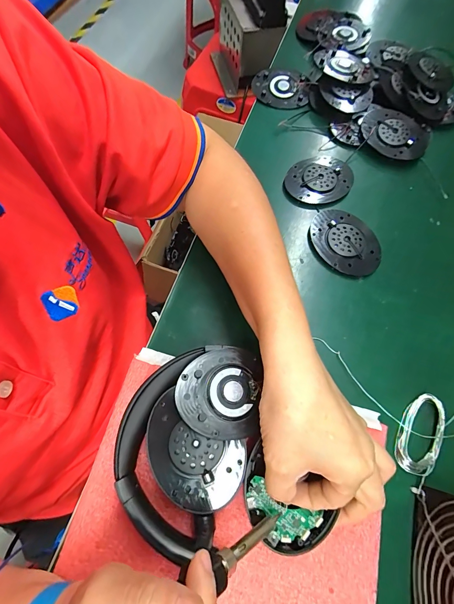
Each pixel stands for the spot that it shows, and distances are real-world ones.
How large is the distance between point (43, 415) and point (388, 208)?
41.5 cm

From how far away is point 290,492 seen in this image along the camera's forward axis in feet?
0.646

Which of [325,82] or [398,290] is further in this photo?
[325,82]

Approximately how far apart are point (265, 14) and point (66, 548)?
91.0 cm

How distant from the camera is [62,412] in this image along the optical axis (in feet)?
0.870

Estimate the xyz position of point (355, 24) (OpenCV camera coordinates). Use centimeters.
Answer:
(18.9, -40.8, 44.0)

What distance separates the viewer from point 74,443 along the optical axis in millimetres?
320

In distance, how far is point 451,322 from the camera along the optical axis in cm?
31.2

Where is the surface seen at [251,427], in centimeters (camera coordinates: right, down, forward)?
(1.9, 9.8, 23.3)

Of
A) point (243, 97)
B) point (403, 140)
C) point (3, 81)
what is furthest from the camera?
point (243, 97)

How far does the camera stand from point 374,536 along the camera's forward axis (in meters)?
0.233

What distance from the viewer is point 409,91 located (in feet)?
1.280

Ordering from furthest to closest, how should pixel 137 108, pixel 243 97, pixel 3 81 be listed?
pixel 243 97
pixel 137 108
pixel 3 81

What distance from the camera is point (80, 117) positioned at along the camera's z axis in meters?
0.186

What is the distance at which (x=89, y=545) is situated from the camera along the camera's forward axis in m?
0.226

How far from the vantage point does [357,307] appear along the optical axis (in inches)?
12.36

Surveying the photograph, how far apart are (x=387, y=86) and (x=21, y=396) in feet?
1.772

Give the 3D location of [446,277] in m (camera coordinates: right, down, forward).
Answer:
(0.246, -0.027, 0.334)

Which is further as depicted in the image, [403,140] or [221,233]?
[403,140]

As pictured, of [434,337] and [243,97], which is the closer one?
[434,337]

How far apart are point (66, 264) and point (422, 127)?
45.7 cm

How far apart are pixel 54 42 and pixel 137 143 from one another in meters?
0.065

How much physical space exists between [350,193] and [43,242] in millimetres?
327
